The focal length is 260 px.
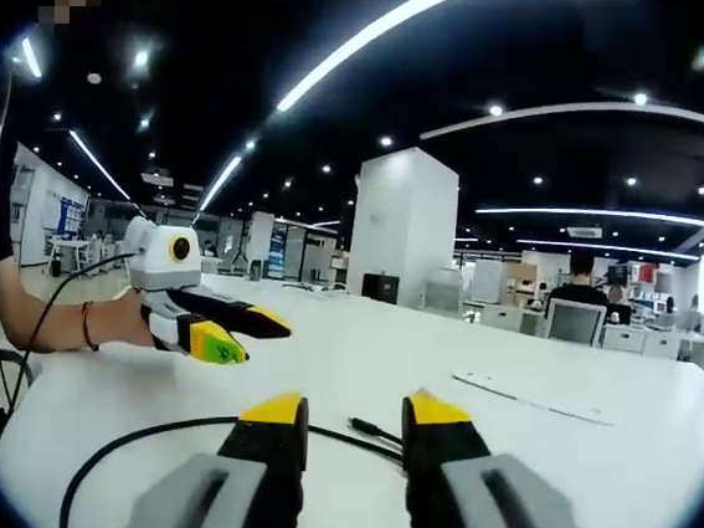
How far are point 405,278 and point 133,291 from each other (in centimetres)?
273.9

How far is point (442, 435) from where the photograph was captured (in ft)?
0.211

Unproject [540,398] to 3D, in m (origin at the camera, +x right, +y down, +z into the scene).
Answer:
(0.274, 0.193, 0.269)

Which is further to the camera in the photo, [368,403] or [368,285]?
[368,285]

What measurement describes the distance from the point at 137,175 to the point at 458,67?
645.2cm

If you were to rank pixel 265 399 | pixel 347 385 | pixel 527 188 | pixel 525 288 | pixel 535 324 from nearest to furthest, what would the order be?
pixel 265 399, pixel 347 385, pixel 535 324, pixel 525 288, pixel 527 188

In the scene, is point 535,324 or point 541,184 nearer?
point 535,324

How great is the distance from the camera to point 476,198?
4432mm

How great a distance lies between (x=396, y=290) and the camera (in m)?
2.782

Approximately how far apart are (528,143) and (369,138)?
2.120 m

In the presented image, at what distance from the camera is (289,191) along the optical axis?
5306 millimetres

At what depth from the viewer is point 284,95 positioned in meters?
2.166

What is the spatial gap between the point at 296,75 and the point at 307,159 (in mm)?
1949

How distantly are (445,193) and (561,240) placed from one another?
3826mm

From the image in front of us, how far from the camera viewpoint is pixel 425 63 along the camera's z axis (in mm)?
1794

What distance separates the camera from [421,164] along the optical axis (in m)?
2.907

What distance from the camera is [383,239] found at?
3085 millimetres

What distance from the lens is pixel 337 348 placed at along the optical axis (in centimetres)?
47.6

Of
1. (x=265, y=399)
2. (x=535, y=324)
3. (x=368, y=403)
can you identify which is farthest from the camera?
(x=535, y=324)

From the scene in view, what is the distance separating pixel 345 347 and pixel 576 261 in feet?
5.896

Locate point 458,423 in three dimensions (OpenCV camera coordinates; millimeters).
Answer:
(35, 52, 69)

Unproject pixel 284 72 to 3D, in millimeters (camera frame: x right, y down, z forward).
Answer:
(-678, -1945, 2072)

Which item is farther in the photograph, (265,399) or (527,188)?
(527,188)
